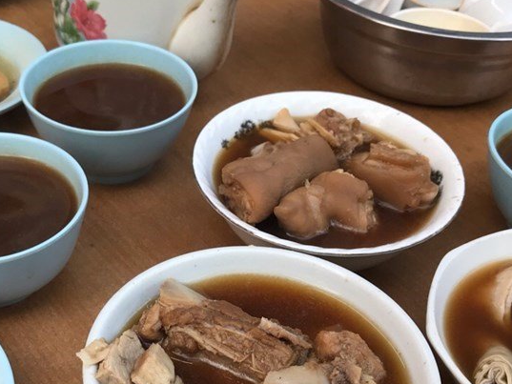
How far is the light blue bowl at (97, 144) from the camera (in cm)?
52.2
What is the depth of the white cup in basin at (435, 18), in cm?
60.3
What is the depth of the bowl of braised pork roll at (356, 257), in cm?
48.7
